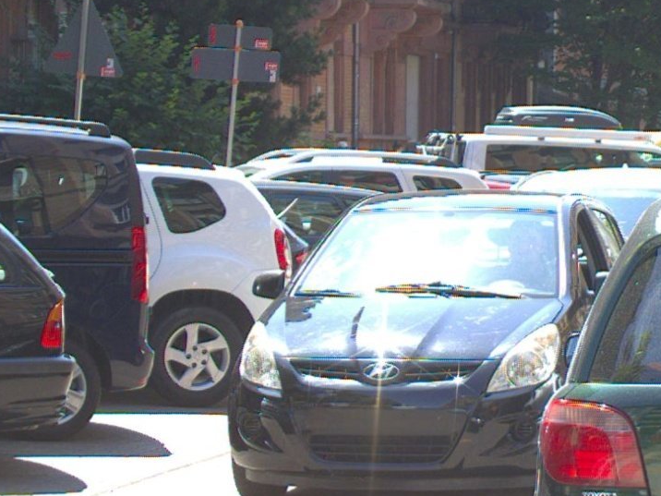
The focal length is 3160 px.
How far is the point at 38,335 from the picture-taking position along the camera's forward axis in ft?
53.0

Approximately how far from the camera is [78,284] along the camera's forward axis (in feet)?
53.5

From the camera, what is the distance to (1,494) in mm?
15675

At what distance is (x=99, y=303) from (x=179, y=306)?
2132 mm

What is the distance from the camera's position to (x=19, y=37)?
43450mm

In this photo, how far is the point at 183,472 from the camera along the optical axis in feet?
55.7

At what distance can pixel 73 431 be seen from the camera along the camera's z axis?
53.6 ft

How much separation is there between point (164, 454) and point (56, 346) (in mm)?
1874

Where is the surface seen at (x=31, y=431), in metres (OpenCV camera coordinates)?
(-1.54, 0.94, 16.44)

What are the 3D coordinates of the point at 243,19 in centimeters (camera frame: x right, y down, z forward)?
(-120, -313, 4366)

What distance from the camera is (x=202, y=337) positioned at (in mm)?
18539

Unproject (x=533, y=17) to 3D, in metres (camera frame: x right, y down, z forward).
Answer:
(4.76, -5.38, 74.12)

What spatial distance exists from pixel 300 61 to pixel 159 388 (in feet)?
60.0

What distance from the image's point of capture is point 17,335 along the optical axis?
52.7ft

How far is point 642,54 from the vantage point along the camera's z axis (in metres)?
72.7

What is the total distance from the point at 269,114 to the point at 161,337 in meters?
24.7
